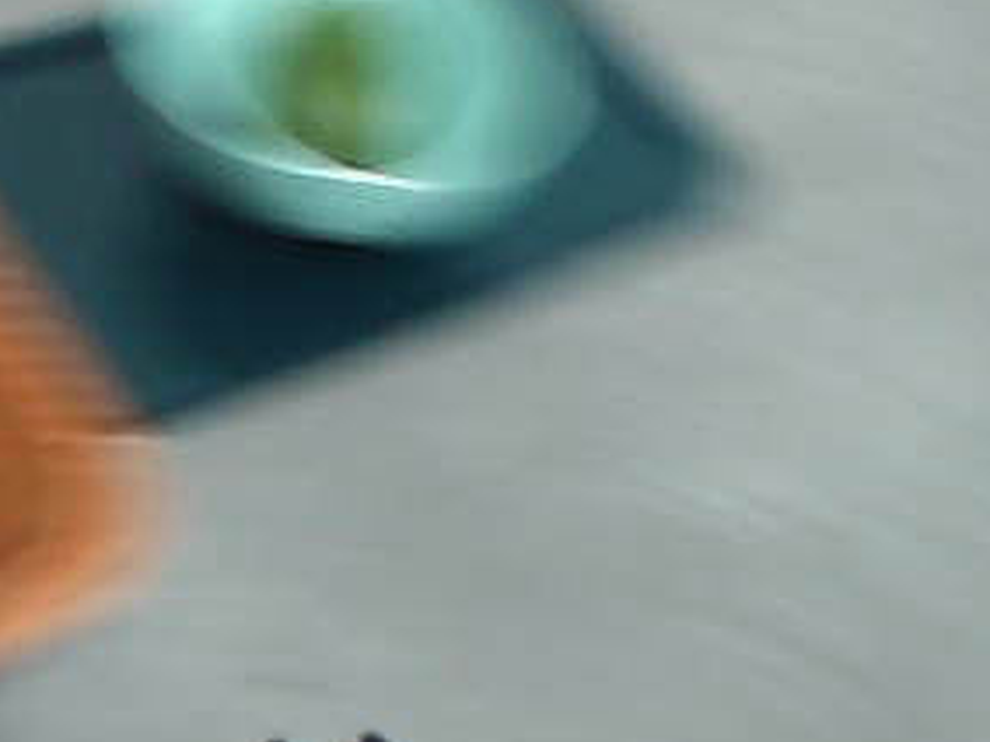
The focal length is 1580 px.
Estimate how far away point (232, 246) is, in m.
0.50
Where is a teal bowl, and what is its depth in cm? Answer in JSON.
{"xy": [491, 78], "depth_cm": 52.4}
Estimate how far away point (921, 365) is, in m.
0.53
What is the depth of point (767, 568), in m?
0.47
